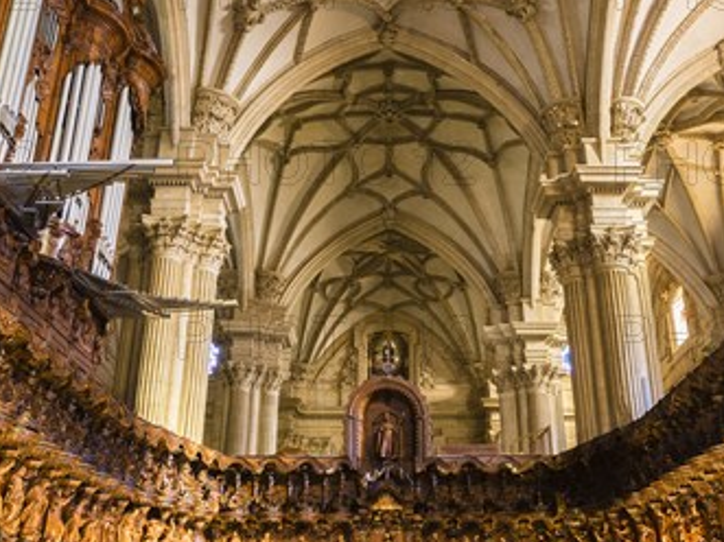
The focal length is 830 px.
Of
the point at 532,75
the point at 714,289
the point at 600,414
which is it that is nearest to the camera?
the point at 600,414

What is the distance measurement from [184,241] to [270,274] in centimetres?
894

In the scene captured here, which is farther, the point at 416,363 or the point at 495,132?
the point at 416,363

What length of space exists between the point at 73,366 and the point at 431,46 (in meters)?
11.5

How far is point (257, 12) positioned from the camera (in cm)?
1583

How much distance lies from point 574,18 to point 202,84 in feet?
23.1

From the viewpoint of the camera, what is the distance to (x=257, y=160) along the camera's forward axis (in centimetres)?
2182

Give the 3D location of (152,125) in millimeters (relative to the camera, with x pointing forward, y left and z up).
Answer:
(14861, 3761, 2622)

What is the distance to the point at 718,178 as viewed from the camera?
19.6m

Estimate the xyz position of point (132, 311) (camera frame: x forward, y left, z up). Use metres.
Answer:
(10.18, 2.78, -0.48)

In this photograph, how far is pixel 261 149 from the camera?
856 inches

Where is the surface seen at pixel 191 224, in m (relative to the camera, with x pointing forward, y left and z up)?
(13.94, 2.85, 0.80)

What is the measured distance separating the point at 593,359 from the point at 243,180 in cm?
1101

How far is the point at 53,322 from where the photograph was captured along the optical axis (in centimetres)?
844

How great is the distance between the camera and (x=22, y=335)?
23.0ft

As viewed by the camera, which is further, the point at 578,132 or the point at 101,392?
the point at 578,132

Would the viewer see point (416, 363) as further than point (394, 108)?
Yes

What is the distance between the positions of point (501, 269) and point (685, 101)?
7610 millimetres

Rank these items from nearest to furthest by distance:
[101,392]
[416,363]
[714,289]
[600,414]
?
[101,392] → [600,414] → [714,289] → [416,363]

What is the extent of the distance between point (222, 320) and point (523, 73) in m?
10.4

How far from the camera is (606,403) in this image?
13.3 m

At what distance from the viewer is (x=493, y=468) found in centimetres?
1350

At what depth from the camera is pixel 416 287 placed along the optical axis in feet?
101
